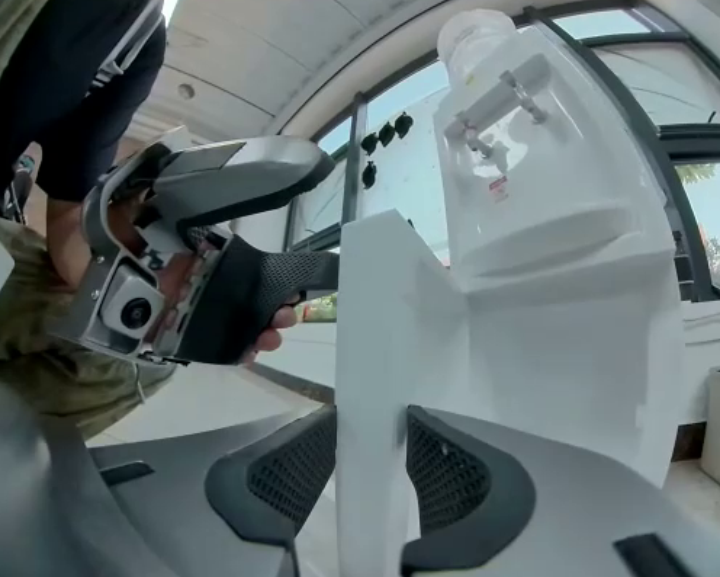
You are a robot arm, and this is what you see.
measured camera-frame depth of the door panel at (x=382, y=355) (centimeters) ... 10.4
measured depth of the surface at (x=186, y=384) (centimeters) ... 136.4
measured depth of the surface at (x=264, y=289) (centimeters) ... 13.8
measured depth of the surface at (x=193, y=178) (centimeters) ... 7.0
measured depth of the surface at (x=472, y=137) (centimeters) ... 30.4
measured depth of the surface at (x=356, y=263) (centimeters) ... 11.4
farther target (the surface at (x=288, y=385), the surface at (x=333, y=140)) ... surface at (x=333, y=140)
